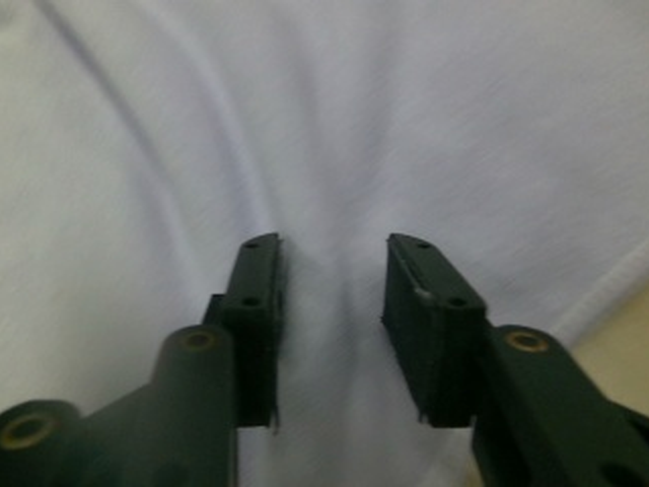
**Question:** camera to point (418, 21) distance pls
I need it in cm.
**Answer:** 16.5 centimetres

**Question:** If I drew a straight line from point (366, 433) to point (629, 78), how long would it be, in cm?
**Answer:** 14.0 centimetres

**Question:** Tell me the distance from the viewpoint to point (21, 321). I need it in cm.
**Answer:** 14.3 centimetres

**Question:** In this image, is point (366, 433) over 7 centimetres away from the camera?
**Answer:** Yes

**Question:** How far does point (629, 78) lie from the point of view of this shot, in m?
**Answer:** 0.148 metres

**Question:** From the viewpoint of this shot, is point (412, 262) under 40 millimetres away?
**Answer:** No

